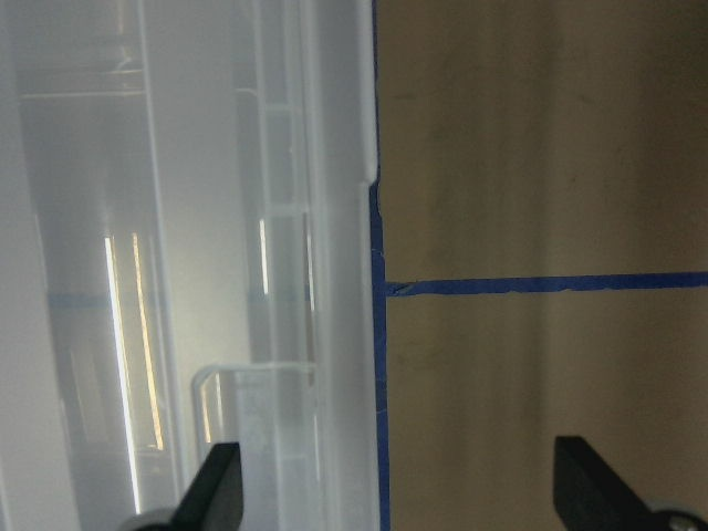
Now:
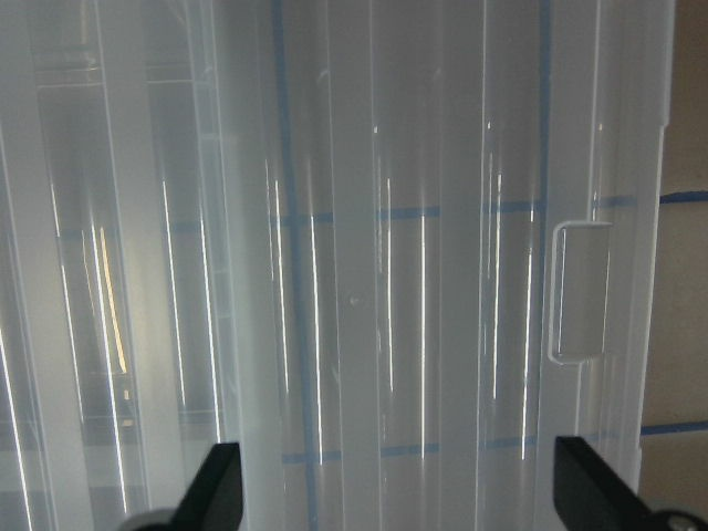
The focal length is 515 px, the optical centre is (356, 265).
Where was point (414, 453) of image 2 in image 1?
out of view
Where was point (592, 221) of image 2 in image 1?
out of view
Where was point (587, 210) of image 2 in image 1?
out of view
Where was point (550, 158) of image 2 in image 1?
out of view
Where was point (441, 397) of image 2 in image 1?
out of view
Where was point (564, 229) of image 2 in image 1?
out of view
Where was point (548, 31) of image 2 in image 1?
out of view
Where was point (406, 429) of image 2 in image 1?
out of view
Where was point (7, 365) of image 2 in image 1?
out of view
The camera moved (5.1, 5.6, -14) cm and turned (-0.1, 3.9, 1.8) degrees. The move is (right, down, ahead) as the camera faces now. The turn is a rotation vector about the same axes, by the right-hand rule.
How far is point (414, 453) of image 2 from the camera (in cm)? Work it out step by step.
Same point in image 1: out of view, so can't triangulate
Depth by eye: about 51.9 cm
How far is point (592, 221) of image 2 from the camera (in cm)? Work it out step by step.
Same point in image 1: out of view, so can't triangulate
Depth by eye: about 48.7 cm
